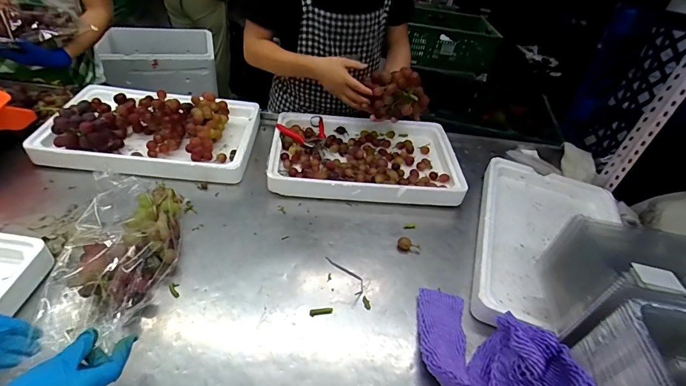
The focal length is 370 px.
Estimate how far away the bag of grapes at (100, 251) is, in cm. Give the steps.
Opposite edges: (141, 178), (57, 350)
Actual size ~ 32.9 cm
Size in pixels = sqrt((141 - 57)**2 + (350 - 178)**2) = 191 px
Depth = focal length * actual size / size in pixels = 370 * 32.9 / 191 = 63.7 cm
